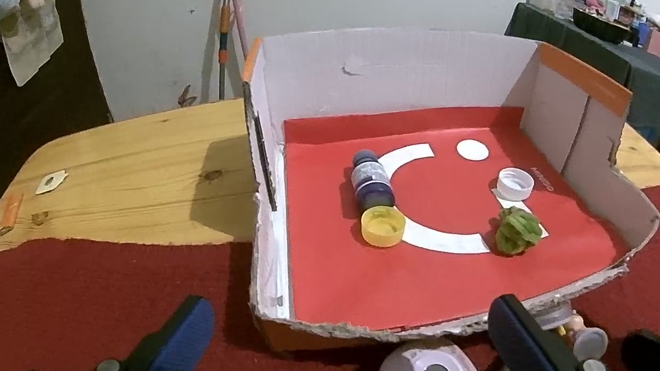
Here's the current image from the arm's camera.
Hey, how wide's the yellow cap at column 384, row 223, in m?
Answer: Roughly 0.031 meters.
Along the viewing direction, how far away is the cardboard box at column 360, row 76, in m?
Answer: About 0.285 meters from the camera.
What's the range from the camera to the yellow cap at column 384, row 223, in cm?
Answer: 23.0 centimeters from the camera.
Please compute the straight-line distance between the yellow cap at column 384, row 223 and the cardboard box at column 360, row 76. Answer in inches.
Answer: approx 5.5 inches
